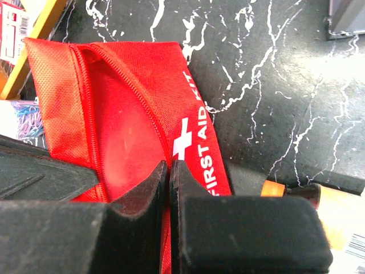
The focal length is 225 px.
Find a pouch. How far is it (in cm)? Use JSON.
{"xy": [122, 108], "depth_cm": 15.4}
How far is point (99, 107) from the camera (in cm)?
15.0
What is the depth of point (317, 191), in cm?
16.3
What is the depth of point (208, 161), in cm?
17.4
